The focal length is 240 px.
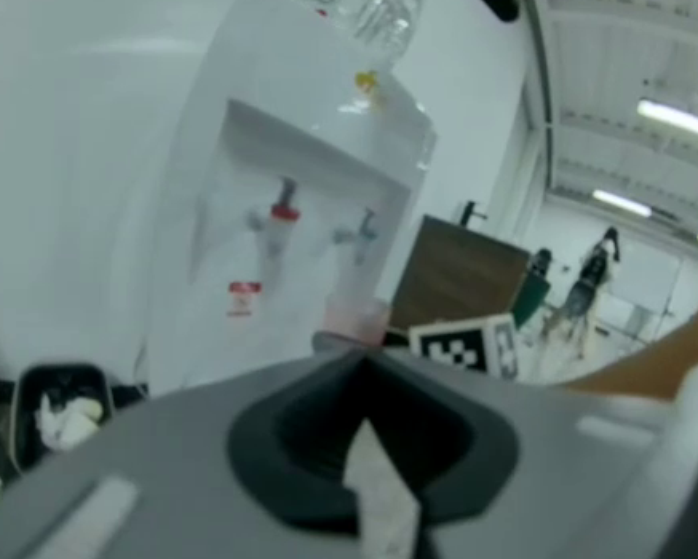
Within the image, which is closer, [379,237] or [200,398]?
[200,398]

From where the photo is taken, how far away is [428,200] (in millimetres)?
959

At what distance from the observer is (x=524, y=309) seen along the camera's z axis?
6.698 feet

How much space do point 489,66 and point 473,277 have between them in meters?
1.124

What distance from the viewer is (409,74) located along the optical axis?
56.8 centimetres

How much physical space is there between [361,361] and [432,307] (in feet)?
3.155

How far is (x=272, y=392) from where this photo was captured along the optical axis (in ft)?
0.245

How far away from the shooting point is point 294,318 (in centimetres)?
31.2

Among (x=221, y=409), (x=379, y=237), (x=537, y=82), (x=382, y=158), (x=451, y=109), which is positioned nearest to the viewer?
(x=221, y=409)

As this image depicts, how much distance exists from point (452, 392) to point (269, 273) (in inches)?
8.64

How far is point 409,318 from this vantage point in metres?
1.078

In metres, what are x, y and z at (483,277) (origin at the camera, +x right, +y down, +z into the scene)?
(0.505, 0.005, 0.842)

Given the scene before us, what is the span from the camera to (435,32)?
1.743 feet

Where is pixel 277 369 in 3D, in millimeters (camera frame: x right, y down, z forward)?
(-27, 34, 89)

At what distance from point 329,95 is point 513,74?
1.892 meters

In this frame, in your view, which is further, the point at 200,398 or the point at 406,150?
the point at 406,150

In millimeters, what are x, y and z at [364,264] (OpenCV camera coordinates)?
(22, -21, 335)

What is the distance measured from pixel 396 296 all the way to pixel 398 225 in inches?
32.37

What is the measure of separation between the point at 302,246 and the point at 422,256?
0.832 metres

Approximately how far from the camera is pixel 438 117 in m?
0.752

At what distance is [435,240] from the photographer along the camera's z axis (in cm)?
95.9

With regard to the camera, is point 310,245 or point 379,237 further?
point 379,237

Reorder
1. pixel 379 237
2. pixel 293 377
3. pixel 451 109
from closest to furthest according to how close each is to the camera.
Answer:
pixel 293 377 → pixel 379 237 → pixel 451 109
